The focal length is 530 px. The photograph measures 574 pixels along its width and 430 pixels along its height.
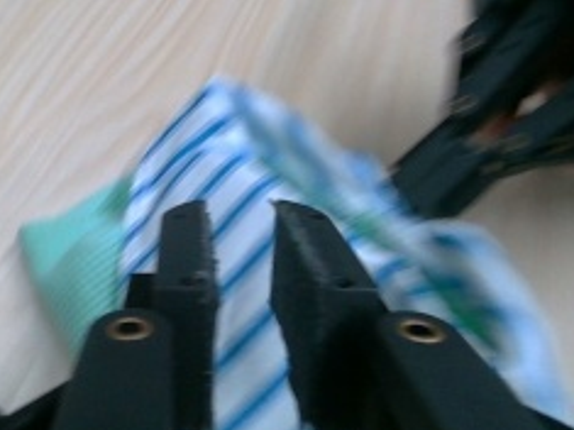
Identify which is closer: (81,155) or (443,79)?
(81,155)

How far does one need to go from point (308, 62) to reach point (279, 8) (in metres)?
0.049

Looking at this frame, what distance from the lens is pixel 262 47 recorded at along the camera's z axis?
0.296m

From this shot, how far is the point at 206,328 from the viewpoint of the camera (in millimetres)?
74

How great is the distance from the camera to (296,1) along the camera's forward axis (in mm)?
332

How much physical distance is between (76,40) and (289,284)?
0.229 m

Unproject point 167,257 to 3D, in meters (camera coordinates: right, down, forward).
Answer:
(-0.019, 0.007, 0.081)

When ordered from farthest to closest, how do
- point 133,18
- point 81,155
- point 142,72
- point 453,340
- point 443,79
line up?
point 443,79, point 133,18, point 142,72, point 81,155, point 453,340

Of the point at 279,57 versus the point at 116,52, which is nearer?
the point at 116,52

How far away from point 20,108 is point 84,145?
0.119 feet

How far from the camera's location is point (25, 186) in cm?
20.3

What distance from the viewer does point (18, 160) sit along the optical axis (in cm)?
20.9

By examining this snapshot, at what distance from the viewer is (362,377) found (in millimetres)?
76

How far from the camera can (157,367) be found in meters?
0.060

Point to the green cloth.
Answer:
(74, 269)

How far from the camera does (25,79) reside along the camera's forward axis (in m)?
0.236

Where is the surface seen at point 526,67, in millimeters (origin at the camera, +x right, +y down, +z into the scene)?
(76, -48, 187)

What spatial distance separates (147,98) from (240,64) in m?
0.058

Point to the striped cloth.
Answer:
(233, 133)
